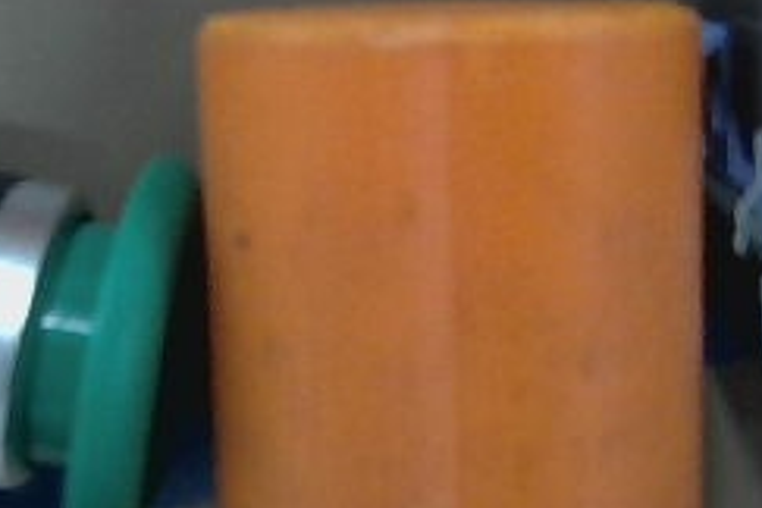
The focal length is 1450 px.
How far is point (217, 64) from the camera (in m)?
0.127
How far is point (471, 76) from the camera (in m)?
0.115
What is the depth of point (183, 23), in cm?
15.6
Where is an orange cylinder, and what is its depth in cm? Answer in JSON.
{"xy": [453, 192], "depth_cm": 11.6}
